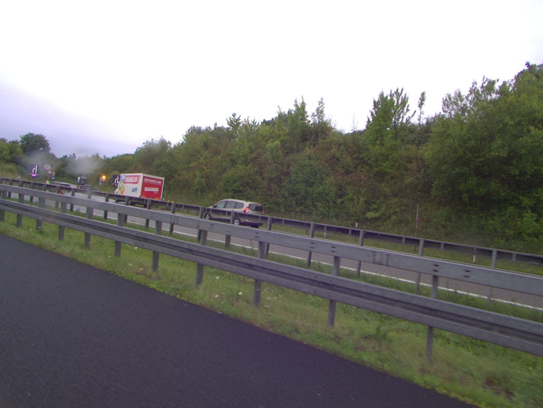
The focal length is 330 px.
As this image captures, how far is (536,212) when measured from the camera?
73.3 feet

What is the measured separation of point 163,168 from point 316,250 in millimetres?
49616

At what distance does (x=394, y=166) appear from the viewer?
111ft

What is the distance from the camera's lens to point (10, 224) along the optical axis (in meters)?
10.9

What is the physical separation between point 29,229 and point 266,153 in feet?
105

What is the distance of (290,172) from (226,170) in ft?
41.2

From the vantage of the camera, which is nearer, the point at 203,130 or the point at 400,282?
the point at 400,282

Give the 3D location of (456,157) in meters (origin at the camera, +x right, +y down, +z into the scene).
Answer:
(13.06, -3.11, 23.08)

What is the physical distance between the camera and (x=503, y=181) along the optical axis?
23.5 metres

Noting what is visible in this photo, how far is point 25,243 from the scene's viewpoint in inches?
317

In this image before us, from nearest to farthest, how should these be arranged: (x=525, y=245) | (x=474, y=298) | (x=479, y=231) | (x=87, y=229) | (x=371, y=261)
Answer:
1. (x=371, y=261)
2. (x=474, y=298)
3. (x=87, y=229)
4. (x=525, y=245)
5. (x=479, y=231)

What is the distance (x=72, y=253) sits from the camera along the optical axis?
7.53 m

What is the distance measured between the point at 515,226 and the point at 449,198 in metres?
5.17

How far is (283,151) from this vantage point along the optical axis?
121 feet

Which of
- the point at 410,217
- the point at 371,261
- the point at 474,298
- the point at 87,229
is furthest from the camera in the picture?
the point at 410,217

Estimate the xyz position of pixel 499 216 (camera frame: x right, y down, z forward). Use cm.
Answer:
(1584, 82, 2262)

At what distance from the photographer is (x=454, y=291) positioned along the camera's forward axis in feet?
25.1

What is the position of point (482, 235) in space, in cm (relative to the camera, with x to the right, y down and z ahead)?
(1417, 203, 2186)

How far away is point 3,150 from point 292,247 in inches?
3331

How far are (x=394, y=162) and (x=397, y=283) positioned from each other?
27915 mm

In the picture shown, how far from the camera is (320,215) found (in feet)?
97.8

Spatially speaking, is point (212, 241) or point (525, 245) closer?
point (212, 241)

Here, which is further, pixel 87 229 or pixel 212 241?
pixel 212 241
